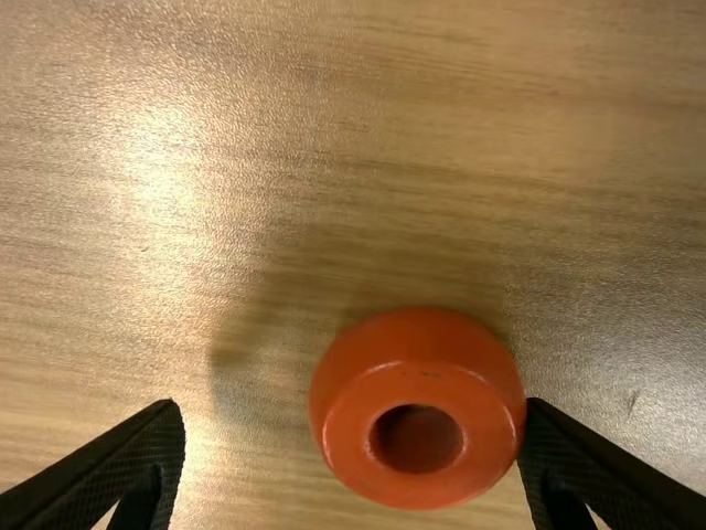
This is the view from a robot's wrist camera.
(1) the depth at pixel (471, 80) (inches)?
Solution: 2.9
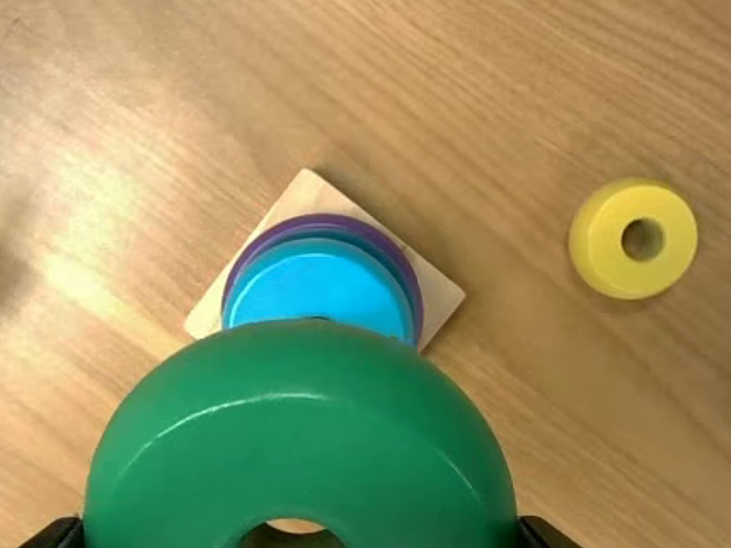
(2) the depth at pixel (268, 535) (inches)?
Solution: 4.0
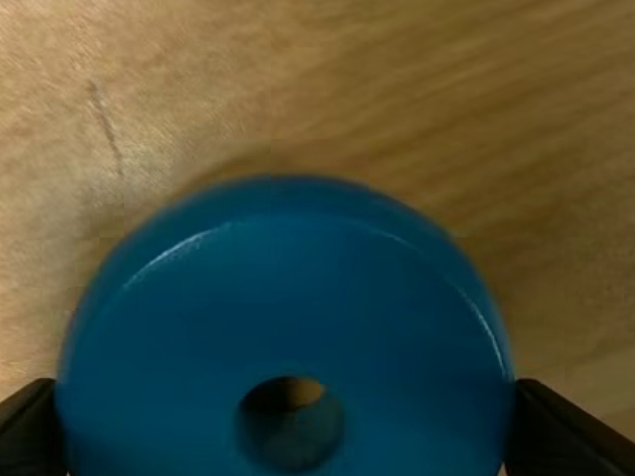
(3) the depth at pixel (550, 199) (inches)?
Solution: 4.0
